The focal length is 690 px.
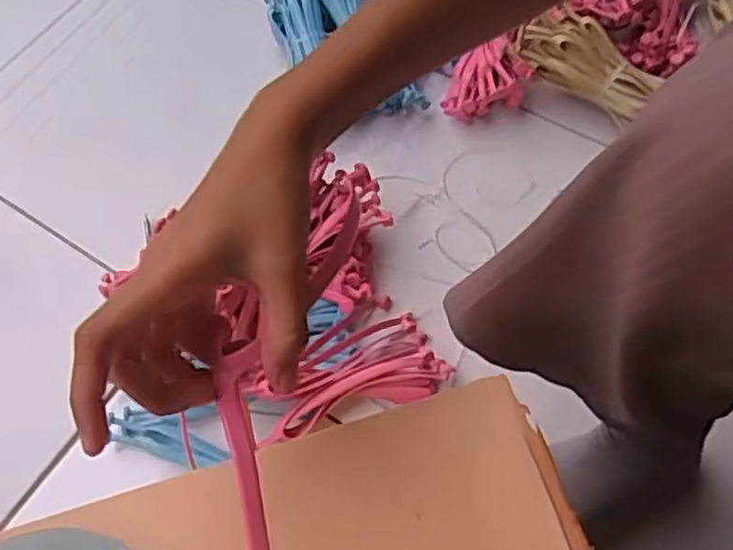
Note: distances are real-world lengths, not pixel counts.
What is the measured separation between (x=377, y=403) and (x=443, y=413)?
0.830ft

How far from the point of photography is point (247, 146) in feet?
0.89

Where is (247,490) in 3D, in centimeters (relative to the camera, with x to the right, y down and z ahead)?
(-4.6, 8.3, 26.6)

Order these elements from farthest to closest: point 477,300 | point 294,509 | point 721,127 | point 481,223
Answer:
1. point 481,223
2. point 477,300
3. point 294,509
4. point 721,127

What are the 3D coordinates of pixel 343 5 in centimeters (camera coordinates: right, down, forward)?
(-2.7, -30.6, 76.2)

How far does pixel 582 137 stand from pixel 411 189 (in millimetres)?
185

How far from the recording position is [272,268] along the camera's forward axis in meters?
0.26

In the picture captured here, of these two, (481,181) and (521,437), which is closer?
(521,437)

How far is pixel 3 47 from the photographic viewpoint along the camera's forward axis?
1046 millimetres

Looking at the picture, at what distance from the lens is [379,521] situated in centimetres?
33.7

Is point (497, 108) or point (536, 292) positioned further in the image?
point (497, 108)

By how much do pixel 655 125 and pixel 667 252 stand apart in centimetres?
5.4

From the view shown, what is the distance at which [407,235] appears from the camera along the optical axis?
677mm

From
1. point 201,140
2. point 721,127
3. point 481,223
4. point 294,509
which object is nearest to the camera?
point 721,127

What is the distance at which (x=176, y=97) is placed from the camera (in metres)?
0.96

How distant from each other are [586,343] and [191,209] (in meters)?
0.25

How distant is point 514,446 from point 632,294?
0.303 ft

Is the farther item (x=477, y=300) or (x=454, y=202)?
(x=454, y=202)

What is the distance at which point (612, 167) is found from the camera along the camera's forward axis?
1.006ft

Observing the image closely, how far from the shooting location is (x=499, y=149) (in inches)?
28.64

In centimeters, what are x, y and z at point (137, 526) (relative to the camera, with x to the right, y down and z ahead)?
(-11.3, 12.2, 33.3)

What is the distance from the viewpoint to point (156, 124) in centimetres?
96.4
